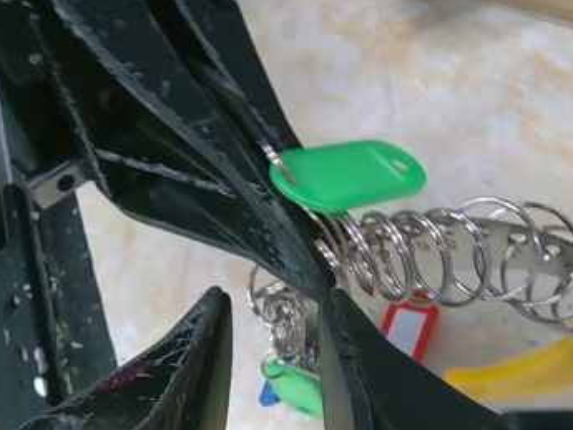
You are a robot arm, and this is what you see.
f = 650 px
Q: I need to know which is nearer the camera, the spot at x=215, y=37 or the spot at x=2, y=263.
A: The spot at x=215, y=37 is closer.
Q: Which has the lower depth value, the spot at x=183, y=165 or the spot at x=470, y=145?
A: Closer: the spot at x=183, y=165
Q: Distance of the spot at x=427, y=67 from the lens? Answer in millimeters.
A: It's about 359 millimetres away.
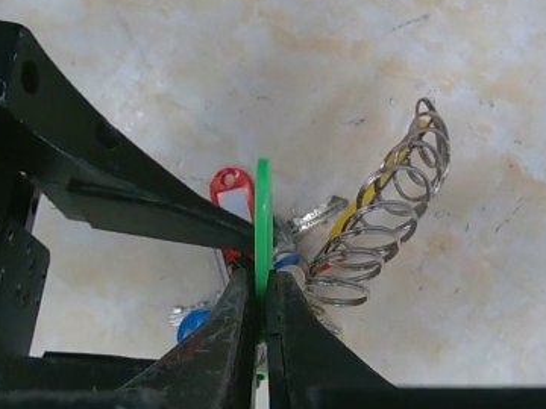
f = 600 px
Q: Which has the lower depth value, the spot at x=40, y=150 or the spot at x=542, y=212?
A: Closer: the spot at x=40, y=150
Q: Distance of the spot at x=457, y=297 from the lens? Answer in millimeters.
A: It's about 279 millimetres away.
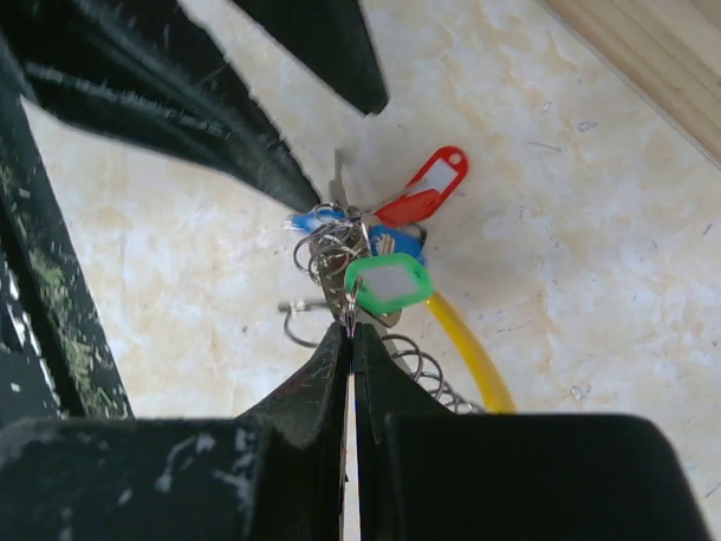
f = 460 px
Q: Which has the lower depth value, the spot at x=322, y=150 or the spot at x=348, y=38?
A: Closer: the spot at x=348, y=38
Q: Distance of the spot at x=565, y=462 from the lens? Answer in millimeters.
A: It's about 33 millimetres away.
